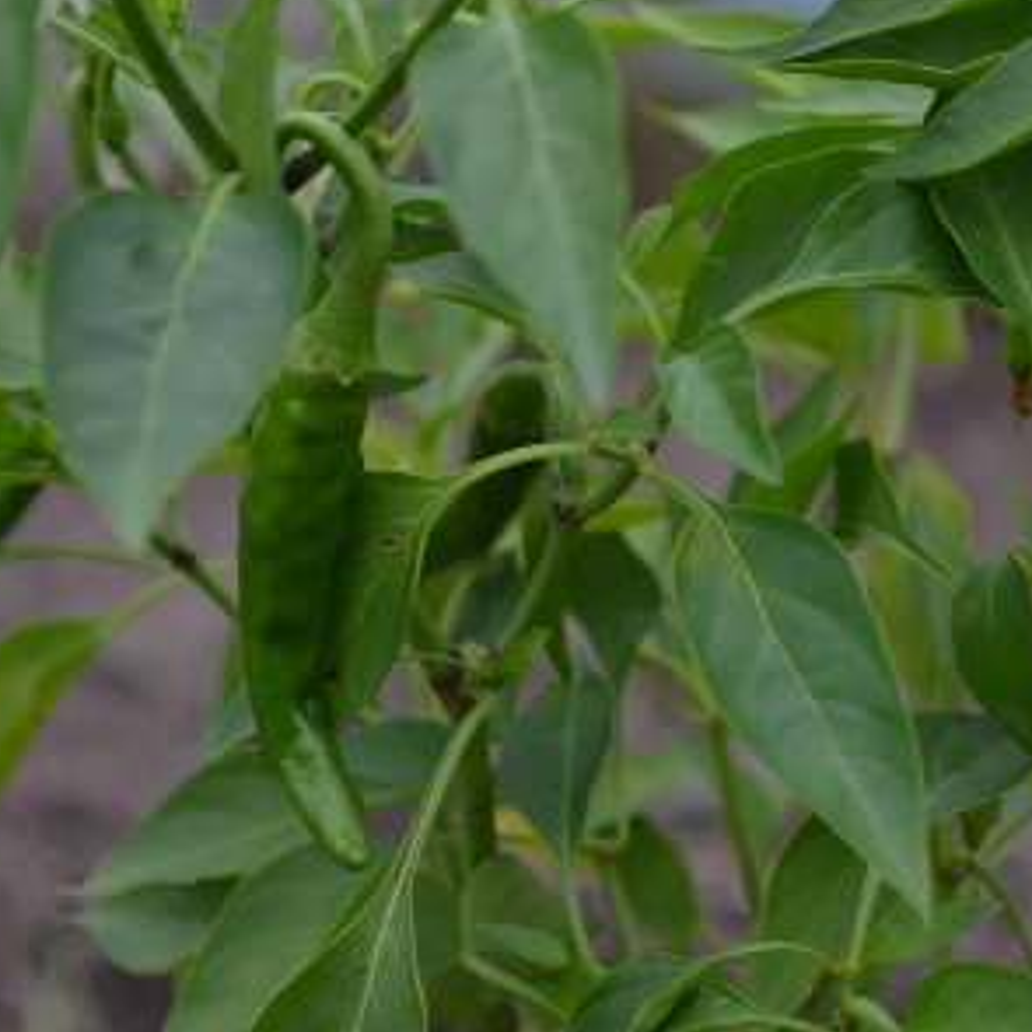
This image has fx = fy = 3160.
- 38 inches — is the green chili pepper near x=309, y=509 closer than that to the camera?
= yes
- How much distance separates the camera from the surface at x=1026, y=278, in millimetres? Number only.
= 561
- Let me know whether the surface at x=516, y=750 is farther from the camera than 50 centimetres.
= yes
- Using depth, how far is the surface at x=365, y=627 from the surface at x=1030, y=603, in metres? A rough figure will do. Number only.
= 0.12
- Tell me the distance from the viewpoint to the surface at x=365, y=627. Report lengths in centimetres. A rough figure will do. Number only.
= 56
